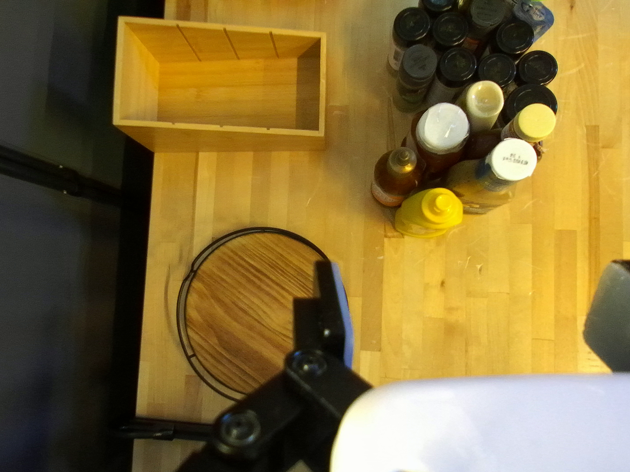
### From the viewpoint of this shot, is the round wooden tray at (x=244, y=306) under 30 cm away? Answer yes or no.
No.

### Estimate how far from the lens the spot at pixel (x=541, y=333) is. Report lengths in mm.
Somewhere near 640 mm.

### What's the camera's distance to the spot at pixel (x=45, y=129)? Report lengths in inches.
27.0 in or so.

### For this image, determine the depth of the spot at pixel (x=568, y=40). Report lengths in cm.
It's about 67.9 cm away.

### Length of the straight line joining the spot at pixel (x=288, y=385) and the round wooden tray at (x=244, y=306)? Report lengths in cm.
Somewhere around 55.3 cm.

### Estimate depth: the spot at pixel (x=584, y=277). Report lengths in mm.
It's 645 mm away.

